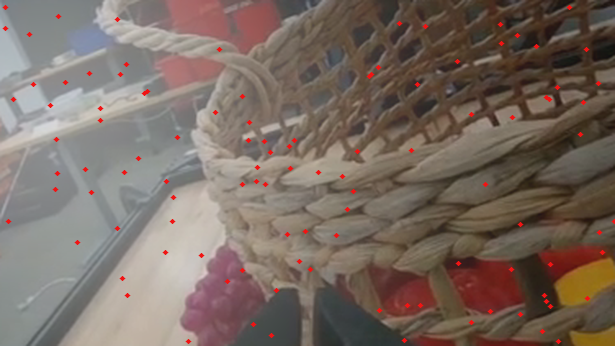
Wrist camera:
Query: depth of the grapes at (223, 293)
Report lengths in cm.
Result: 41.0 cm
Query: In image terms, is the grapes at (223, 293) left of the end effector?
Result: yes
